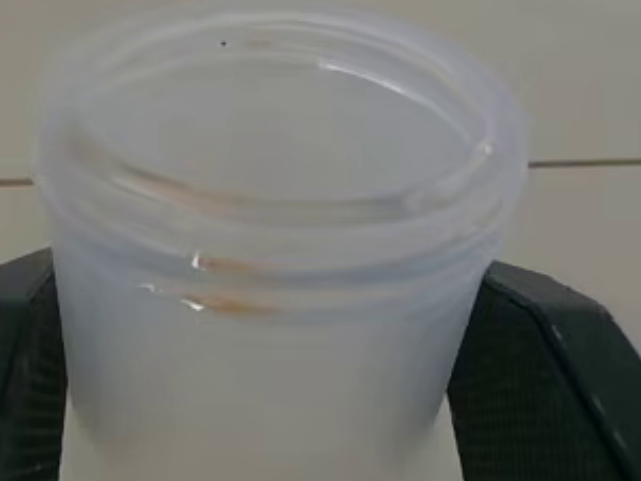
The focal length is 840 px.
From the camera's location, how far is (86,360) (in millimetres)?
83

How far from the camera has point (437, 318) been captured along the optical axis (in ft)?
0.264

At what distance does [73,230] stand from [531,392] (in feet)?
0.141

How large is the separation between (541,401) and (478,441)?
1.2 centimetres

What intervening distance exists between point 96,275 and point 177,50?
0.033 meters

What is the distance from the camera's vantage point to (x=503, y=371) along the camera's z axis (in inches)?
3.16

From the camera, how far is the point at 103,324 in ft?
0.257

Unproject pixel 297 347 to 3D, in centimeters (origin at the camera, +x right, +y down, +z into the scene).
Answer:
(-0.2, 0.9, 7.5)

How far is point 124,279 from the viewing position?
0.244 ft

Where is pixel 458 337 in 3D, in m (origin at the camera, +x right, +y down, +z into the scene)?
(0.013, 0.010, 0.086)

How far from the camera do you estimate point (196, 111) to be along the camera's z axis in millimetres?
92

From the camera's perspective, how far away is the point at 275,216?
7.5cm

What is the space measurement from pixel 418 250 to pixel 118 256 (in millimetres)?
27

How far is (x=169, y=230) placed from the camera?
73 mm

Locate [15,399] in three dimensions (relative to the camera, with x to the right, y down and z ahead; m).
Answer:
(-0.024, 0.013, 0.065)

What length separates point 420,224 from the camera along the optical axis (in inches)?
3.12
